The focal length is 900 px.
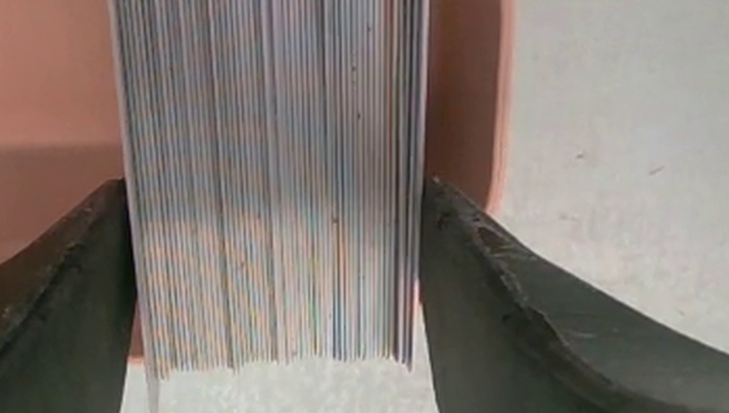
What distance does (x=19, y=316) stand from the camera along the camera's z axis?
8.8cm

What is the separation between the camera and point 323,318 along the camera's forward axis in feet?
0.500

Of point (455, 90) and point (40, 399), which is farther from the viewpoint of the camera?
point (455, 90)

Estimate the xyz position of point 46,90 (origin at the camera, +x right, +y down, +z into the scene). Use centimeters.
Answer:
(-6.8, -2.5, 18.6)

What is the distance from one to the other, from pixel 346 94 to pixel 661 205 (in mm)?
119

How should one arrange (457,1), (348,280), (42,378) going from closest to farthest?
1. (42,378)
2. (348,280)
3. (457,1)

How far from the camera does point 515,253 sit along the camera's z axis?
0.364ft

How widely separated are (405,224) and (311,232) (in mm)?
15

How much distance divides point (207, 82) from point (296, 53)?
14 millimetres

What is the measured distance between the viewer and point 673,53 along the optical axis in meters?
0.207

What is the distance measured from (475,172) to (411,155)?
69 mm

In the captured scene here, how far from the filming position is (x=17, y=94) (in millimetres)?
185

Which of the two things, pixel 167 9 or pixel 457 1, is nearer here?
pixel 167 9

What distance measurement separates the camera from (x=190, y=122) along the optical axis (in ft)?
0.441

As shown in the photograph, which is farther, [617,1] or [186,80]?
[617,1]

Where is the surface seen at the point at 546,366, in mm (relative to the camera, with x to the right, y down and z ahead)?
(15, 13, 79)

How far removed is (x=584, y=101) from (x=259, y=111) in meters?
0.100

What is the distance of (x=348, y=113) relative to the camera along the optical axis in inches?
5.36

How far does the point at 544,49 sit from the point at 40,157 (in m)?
0.115

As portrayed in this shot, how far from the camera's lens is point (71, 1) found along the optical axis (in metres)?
0.177

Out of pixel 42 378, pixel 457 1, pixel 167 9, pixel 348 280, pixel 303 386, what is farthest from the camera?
pixel 303 386

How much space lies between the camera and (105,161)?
195 mm

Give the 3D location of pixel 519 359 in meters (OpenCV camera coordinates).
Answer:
(0.014, 0.014, 0.087)
